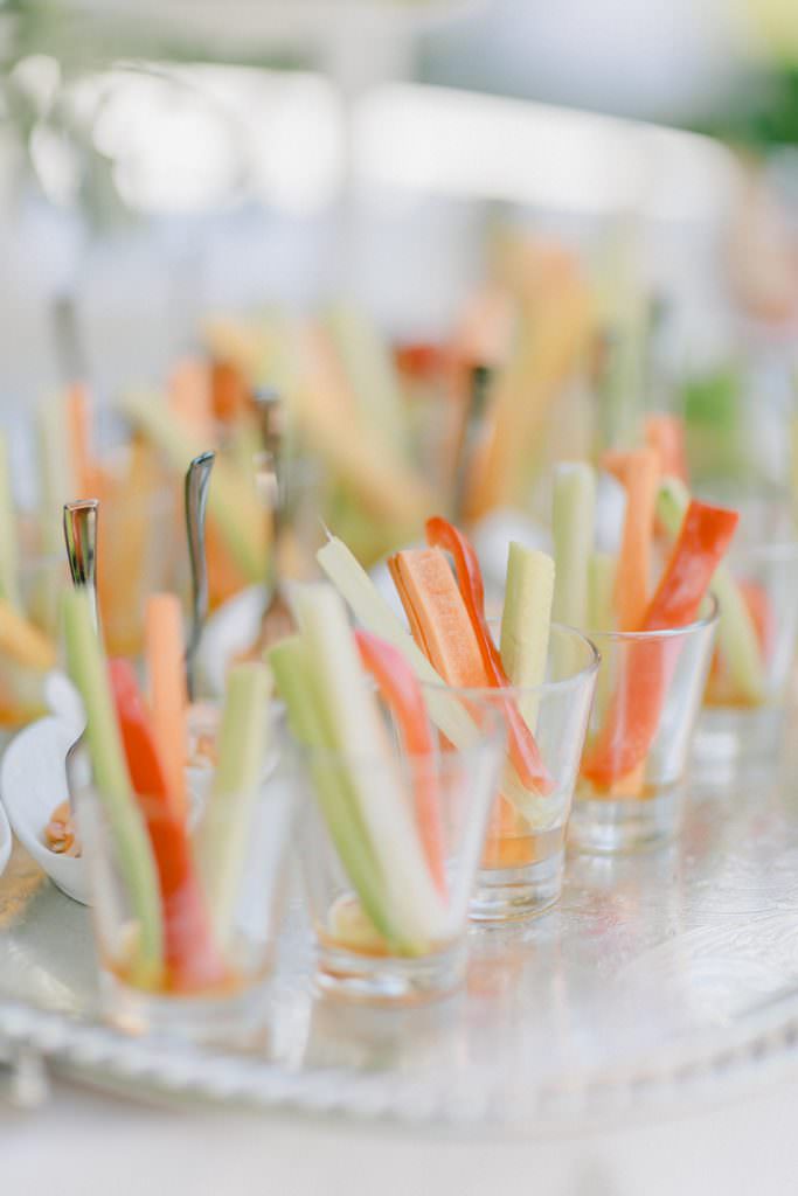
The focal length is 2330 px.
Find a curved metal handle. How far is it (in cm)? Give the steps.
Location: (198, 553)
Opposite edges: (193, 696), (200, 454)
Apparent size = sqrt((200 - 193)**2 + (696 - 454)**2) = 242 px
Real size ~ 6.4 cm
Distance from the camera = focal length * real size / apparent size = 2330 * 6.4 / 242 = 61.6 cm
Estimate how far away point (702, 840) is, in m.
0.642
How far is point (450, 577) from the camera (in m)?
0.568
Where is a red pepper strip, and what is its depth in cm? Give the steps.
Location: (166, 845)
Opposite edges: (118, 660), (200, 988)
Apparent size = sqrt((200 - 118)**2 + (988 - 660)**2) = 338 px
Real size ~ 7.5 cm
Distance from the camera = focal length * real size / apparent size = 2330 * 7.5 / 338 = 51.7 cm
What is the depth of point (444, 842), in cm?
53.0
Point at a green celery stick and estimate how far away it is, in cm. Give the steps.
Location: (113, 780)
Opposite edges: (70, 590), (157, 981)
Apparent size = sqrt((157 - 70)**2 + (981 - 590)**2) = 401 px
Real size ~ 9.0 cm
Distance from the camera = focal length * real size / apparent size = 2330 * 9.0 / 401 = 52.3 cm
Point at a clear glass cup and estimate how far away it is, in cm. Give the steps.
Location: (194, 902)
Opposite edges: (185, 1038), (206, 744)
Apparent size = sqrt((206 - 185)**2 + (1038 - 744)**2) = 295 px
Real size ~ 6.6 cm
Distance from the camera = focal length * real size / apparent size = 2330 * 6.6 / 295 = 52.1 cm
